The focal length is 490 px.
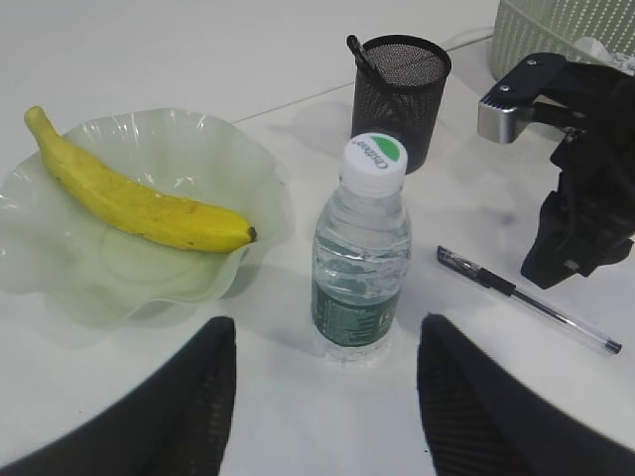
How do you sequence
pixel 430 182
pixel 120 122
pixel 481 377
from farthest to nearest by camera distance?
pixel 430 182
pixel 120 122
pixel 481 377

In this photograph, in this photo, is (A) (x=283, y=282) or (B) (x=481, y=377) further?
(A) (x=283, y=282)

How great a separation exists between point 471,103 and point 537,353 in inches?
12.05

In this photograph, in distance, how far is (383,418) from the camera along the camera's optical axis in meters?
0.328

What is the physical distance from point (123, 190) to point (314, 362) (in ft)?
0.688

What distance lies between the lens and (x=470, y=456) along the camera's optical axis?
0.083 meters

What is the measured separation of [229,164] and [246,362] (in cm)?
17.6

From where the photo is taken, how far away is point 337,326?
0.312 meters

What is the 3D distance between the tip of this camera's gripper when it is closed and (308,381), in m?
0.237

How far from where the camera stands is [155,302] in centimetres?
38.1

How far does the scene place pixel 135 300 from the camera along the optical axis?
37.9cm

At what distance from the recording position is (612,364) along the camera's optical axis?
1.176 feet

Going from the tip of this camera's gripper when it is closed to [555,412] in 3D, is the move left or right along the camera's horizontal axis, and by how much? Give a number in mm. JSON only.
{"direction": "right", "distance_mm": 35}

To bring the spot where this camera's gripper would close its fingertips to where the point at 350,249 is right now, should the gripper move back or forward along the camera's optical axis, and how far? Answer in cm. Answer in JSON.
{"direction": "forward", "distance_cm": 14.2}

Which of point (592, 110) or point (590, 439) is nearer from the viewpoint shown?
point (590, 439)

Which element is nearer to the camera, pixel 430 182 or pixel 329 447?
pixel 329 447

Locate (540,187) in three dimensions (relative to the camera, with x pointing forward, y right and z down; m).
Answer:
(0.475, 0.214, -0.033)

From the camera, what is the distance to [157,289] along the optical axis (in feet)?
1.268

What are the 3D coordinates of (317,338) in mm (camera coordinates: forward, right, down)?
(343, -1, 82)

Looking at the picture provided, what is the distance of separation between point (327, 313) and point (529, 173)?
0.292 metres

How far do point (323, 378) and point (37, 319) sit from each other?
0.219 m

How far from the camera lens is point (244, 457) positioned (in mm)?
310

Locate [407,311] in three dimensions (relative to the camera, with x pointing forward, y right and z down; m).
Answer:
(0.382, 0.069, 0.070)

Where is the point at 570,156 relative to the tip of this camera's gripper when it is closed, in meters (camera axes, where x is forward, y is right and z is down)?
(0.164, 0.143, -0.070)

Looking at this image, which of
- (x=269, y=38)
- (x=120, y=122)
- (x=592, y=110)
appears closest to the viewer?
(x=592, y=110)

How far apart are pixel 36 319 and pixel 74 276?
41 millimetres

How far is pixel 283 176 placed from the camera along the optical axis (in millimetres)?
476
